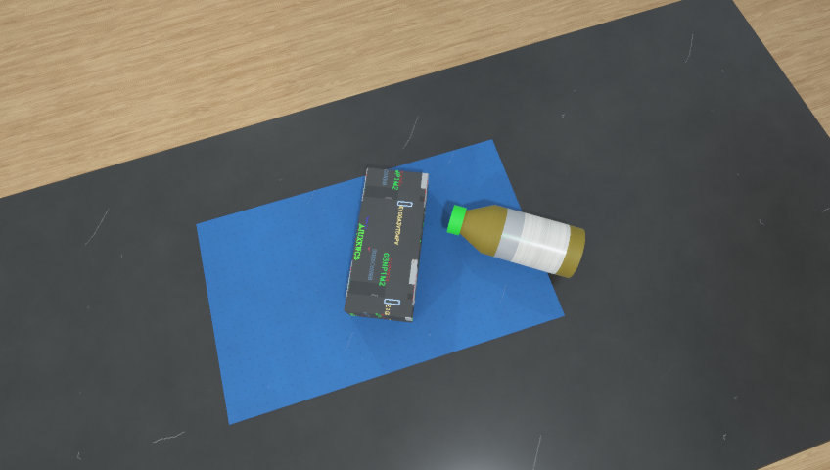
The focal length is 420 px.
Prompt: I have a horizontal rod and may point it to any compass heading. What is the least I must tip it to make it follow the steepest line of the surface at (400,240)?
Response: 0°

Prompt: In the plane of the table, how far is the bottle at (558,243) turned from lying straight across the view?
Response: 17°

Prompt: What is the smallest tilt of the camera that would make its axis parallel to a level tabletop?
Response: 73°

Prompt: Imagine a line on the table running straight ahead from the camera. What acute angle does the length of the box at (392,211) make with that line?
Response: 9°

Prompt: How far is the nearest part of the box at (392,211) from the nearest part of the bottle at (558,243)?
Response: 2.6 cm

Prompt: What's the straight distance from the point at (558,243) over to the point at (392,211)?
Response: 16.6 cm

